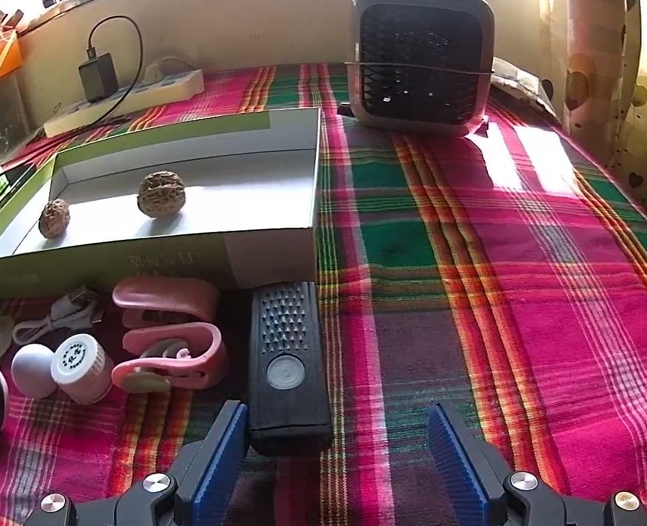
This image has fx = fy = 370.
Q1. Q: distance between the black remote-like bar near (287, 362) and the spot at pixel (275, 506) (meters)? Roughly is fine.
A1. 0.05 m.

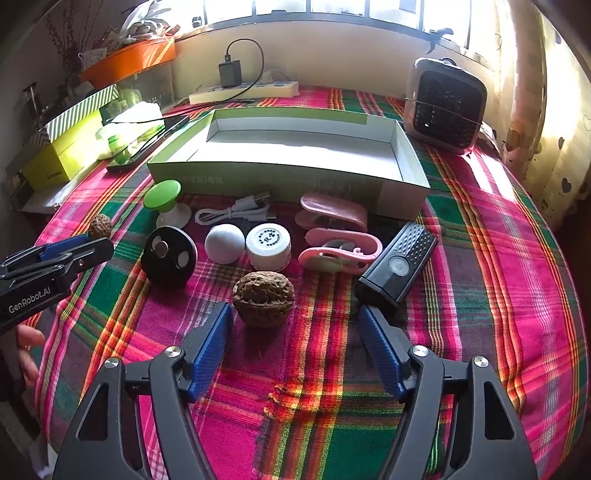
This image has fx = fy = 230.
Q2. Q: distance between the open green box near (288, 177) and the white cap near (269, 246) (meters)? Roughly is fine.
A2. 0.06 m.

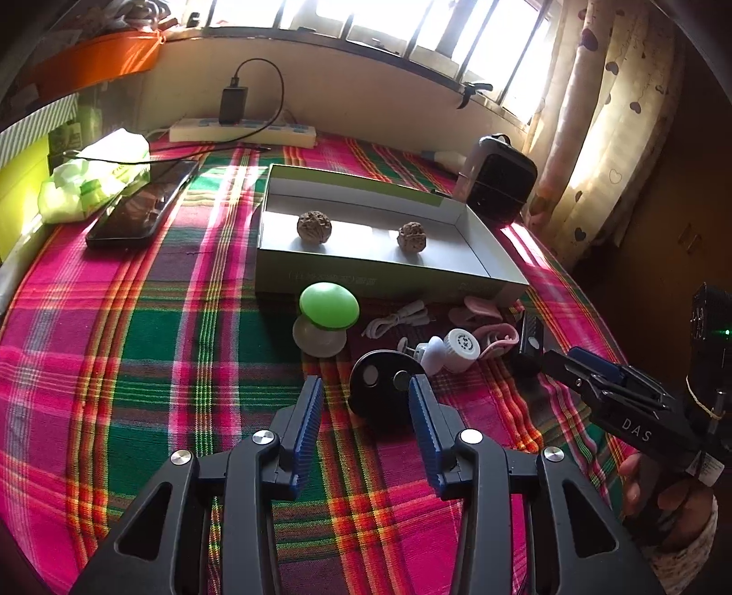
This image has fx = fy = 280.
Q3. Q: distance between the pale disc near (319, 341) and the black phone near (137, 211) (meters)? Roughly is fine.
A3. 0.22 m.

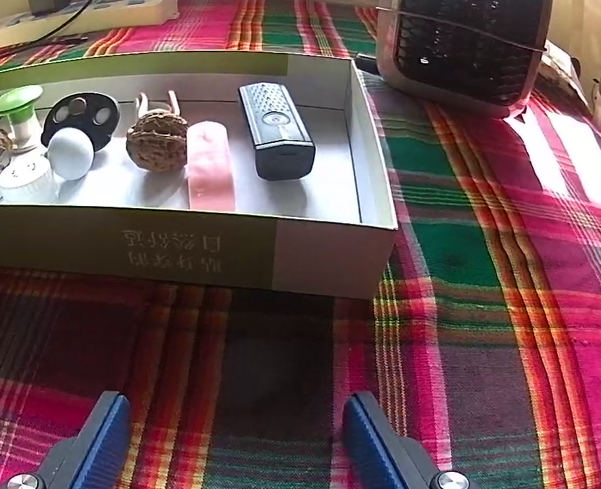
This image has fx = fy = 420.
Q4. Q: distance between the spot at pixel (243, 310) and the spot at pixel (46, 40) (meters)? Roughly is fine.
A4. 0.43 m.

